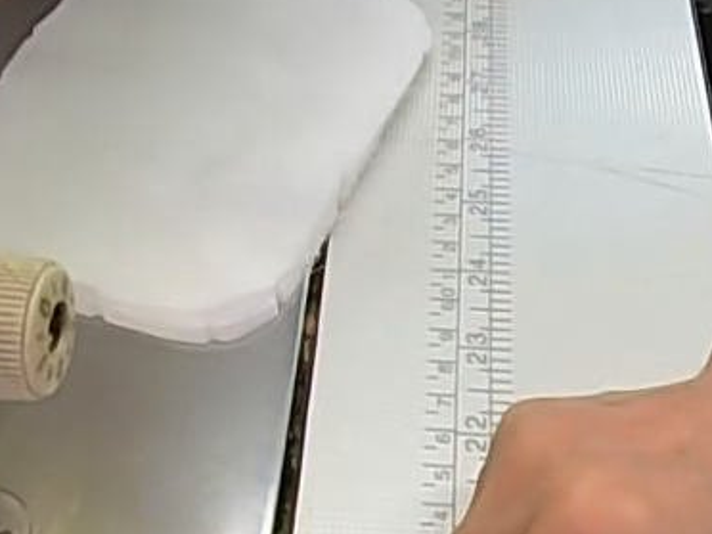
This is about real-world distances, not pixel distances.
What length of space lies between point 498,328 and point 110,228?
0.370 ft

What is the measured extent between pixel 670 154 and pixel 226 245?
0.460 feet

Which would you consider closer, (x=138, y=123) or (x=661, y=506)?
(x=661, y=506)

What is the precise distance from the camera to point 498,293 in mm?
302

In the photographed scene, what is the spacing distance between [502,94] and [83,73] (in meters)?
0.134

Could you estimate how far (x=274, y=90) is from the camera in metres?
0.339

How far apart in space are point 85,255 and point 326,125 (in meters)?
0.085

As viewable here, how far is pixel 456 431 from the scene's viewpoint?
278 millimetres

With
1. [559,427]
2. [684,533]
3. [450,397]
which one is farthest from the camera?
[450,397]

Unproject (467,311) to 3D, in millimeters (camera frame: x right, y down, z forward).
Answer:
(31, 12, 299)

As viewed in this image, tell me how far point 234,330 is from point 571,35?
0.525 ft

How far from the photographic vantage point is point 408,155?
1.095 feet

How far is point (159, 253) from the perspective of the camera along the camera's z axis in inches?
11.94

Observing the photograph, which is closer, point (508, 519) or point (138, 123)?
point (508, 519)

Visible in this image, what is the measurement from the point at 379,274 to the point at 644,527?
135 mm

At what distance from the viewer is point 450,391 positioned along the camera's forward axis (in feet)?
0.934

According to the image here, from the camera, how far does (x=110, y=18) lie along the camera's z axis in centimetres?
34.9

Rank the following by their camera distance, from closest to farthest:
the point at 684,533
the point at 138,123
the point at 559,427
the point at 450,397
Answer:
the point at 684,533
the point at 559,427
the point at 450,397
the point at 138,123

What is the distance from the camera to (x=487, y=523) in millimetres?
208

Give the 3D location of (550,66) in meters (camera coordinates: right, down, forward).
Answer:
(0.066, -0.068, 0.355)

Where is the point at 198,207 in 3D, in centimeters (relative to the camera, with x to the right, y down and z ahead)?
(-4.6, -1.8, 31.4)

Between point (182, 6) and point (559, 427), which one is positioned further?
point (182, 6)

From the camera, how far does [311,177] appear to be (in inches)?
12.51
